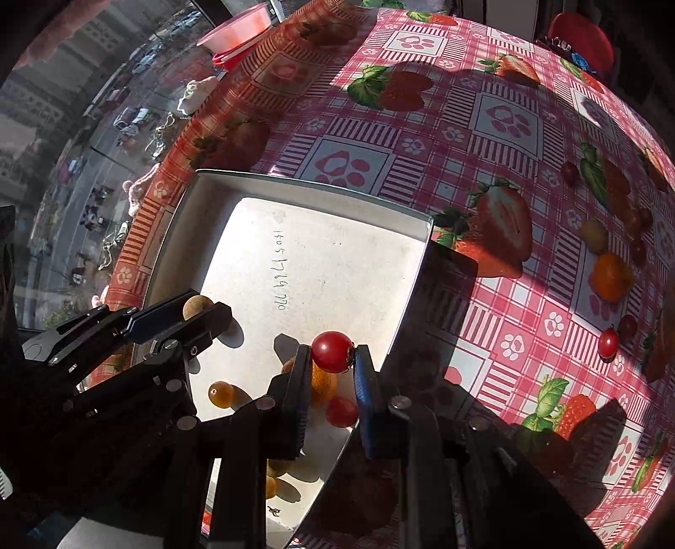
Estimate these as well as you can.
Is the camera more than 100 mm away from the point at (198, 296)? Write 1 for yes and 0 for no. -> 1
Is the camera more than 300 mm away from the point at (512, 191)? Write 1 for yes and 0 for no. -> 0
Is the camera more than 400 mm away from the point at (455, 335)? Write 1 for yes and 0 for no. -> 0
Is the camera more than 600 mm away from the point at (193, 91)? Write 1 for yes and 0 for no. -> 1
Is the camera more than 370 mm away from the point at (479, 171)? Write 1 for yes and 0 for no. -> 0
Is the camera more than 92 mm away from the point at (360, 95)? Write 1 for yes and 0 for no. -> 1
